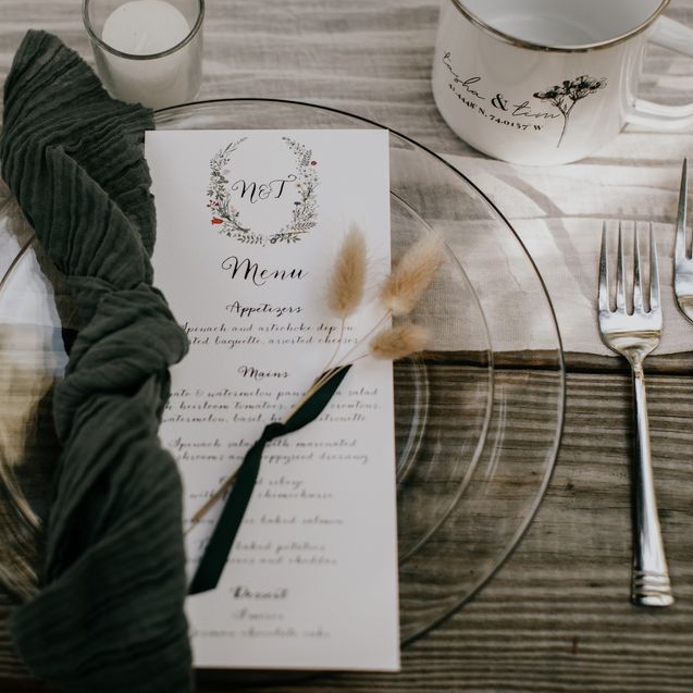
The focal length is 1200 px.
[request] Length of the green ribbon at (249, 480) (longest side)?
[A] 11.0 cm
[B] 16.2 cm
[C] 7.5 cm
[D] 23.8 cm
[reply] [A] 11.0 cm
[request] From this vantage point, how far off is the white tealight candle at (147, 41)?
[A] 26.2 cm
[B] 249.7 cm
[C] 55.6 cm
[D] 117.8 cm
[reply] [C] 55.6 cm
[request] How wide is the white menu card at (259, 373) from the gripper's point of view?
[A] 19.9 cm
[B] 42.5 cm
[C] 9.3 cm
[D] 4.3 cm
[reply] [C] 9.3 cm
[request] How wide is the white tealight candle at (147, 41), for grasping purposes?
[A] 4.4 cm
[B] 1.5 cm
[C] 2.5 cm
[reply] [A] 4.4 cm
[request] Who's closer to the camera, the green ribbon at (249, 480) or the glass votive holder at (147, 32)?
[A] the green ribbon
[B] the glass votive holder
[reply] [A] the green ribbon
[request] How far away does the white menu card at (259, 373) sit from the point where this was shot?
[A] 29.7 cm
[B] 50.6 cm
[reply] [B] 50.6 cm
